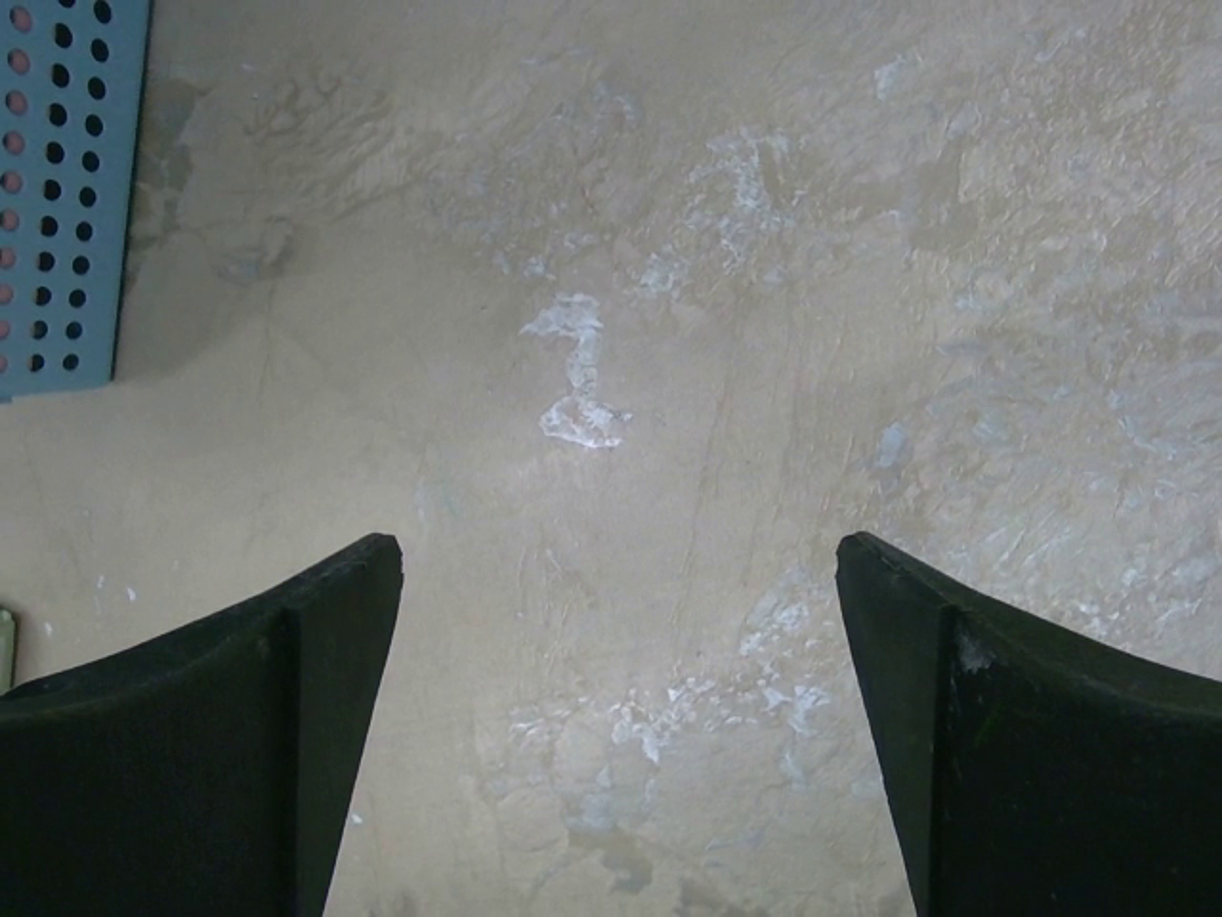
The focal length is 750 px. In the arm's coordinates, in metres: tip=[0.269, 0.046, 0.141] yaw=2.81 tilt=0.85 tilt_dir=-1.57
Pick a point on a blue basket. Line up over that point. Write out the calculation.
Blue basket: pixel (73, 65)
Spot straight below the gripper: (745, 476)
Offset right in the picture: about -0.268 m
Offset up in the picture: about 0.163 m
Picture right, in the arm's axes = (cos(yaw), sin(yaw)) = (cos(2.81), sin(2.81)) = (-0.946, 0.326)
Picture up, in the arm's axes = (-sin(yaw), cos(yaw)) = (-0.326, -0.946)
Move = offset right * picture right + offset up * picture up = -0.268 * (-0.946, 0.326) + 0.163 * (-0.326, -0.946) = (0.200, -0.242) m
Target = tip + move = (0.269, 0.046) + (0.200, -0.242) = (0.469, -0.196) m
Distance to move = sqrt(0.200^2 + (-0.242)^2) = 0.314 m
Lined up to begin with (within 0.02 m)? 0.314 >= 0.02, so no
